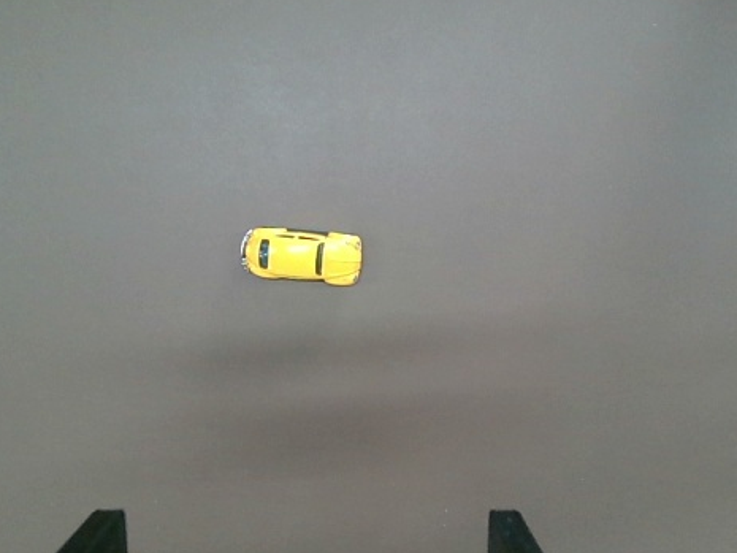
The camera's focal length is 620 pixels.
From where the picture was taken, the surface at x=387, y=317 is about 593mm away.
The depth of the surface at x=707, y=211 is 597mm.
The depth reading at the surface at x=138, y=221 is 568mm.
